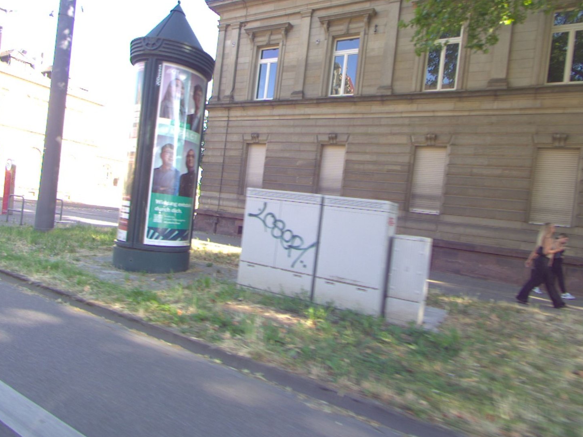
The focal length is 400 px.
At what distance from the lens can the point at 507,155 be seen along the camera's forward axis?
461 inches

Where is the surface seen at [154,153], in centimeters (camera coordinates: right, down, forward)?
(-265, -121, 764)

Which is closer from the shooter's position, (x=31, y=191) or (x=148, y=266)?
(x=148, y=266)

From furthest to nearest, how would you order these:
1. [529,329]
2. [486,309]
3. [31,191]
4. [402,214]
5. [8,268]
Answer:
[31,191], [402,214], [486,309], [8,268], [529,329]

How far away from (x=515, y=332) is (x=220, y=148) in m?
13.7

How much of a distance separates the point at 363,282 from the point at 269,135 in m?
11.1

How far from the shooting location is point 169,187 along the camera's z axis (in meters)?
7.73

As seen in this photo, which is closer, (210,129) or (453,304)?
(453,304)

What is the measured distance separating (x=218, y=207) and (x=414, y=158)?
8.27 metres

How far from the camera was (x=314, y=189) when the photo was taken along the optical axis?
14.9m

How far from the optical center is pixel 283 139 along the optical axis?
15.6 m

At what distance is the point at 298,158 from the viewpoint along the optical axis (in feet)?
49.8

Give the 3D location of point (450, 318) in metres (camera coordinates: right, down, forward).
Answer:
(2.50, 1.52, 6.26)

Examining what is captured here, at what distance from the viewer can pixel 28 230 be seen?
35.7 feet

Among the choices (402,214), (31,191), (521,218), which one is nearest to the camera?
(521,218)

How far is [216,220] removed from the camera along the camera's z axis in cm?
1689

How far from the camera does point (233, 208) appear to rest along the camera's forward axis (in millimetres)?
16653

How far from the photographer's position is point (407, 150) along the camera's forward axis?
13.1m

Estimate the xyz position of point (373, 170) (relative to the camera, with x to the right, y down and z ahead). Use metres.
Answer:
(2.82, -1.58, 13.72)

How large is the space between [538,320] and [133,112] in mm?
8258

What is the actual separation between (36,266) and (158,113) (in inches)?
134

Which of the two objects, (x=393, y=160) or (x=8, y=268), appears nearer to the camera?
(x=8, y=268)

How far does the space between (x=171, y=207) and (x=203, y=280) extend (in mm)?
1729
